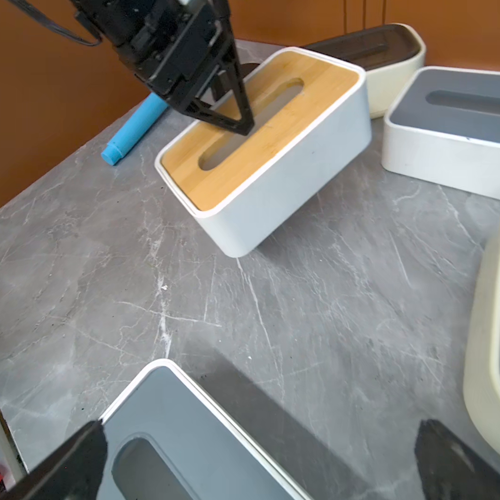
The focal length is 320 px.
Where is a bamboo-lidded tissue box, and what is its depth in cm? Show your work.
Pixel: (241, 183)
Edges: (190, 213), (359, 67)
Apparent span = √((359 - 190)² + (213 - 67)²) = 223 px
True span ≈ 18.3 cm
Depth = focal length · true span / apparent span = 320 · 18.3 / 223 = 26.3 cm
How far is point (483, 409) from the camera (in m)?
0.21
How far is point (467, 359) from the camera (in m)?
0.24
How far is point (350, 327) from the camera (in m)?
0.30
